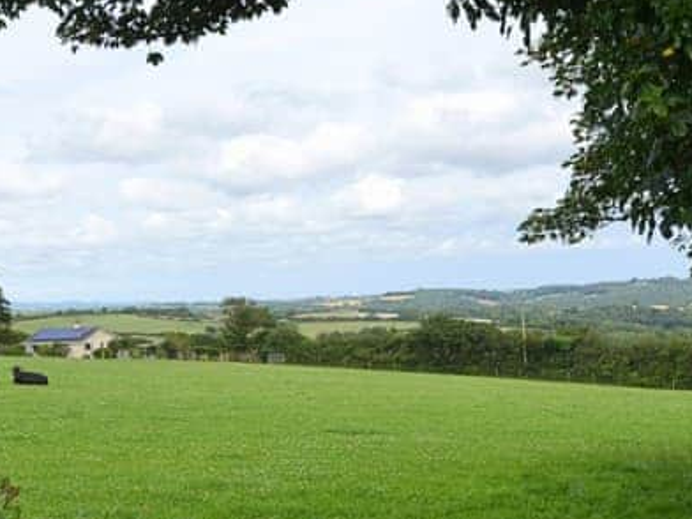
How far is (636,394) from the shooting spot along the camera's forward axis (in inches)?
1828

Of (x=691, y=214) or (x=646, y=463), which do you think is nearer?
(x=691, y=214)

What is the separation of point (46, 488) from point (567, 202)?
881 centimetres

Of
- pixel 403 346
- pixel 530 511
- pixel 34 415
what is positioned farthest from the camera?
pixel 403 346

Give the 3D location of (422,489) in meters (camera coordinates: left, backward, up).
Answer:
(-1.12, -14.16, -3.35)

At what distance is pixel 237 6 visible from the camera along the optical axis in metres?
6.74

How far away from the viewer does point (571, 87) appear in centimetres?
1379

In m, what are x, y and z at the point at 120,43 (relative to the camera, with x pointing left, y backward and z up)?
(1.62, -6.76, 1.55)

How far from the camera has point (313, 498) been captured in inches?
520

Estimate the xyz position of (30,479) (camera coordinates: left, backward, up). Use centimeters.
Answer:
(494, -1510, -344)

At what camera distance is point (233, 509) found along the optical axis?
12290 millimetres

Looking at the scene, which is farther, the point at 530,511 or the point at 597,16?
the point at 530,511

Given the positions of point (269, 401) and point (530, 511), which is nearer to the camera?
point (530, 511)

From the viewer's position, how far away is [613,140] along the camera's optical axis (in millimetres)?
4802

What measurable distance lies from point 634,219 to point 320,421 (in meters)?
23.4

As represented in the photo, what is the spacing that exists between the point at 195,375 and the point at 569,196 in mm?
41026

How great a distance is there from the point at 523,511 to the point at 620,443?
11.4 metres

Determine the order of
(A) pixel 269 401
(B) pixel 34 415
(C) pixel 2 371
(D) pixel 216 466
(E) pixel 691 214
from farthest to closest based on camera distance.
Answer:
(C) pixel 2 371, (A) pixel 269 401, (B) pixel 34 415, (D) pixel 216 466, (E) pixel 691 214

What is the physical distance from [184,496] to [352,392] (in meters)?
28.1

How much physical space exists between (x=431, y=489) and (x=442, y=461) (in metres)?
4.21

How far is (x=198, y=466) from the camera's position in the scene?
55.7 ft

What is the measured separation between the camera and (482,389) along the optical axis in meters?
47.5

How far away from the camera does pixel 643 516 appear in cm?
1163
